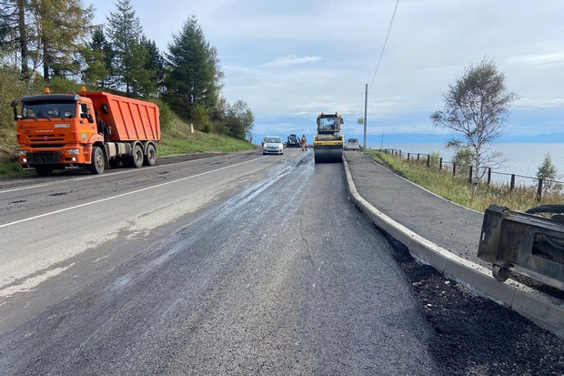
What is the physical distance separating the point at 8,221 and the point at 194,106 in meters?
46.2

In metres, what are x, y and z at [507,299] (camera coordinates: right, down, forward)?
(2.18, 1.08, 3.50)

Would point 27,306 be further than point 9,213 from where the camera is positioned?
No

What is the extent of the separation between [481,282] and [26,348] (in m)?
4.30

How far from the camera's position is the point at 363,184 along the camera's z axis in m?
12.1

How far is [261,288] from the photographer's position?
4.12m

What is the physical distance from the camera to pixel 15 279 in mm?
4359

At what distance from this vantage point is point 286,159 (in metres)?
27.4

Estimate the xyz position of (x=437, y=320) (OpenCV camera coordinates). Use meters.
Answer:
(1.44, 1.22, 3.35)

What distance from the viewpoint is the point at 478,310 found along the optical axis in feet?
11.4

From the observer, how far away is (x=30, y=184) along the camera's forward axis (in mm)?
13031

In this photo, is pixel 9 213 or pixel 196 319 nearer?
pixel 196 319

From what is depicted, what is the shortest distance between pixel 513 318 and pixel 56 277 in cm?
501

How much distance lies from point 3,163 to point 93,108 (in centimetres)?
554

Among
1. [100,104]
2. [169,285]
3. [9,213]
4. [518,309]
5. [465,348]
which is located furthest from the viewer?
[100,104]

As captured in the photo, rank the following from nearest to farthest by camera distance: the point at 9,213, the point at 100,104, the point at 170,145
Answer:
the point at 9,213 < the point at 100,104 < the point at 170,145

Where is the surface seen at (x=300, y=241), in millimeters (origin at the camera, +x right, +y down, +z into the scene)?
(306, 880, 5926)

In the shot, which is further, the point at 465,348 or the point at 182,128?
the point at 182,128

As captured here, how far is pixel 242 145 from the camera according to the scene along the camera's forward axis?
181ft

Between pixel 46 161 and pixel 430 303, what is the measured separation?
1581cm

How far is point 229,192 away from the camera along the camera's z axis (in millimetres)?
11141

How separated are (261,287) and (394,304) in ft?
4.77

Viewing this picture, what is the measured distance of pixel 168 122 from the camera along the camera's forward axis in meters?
38.8
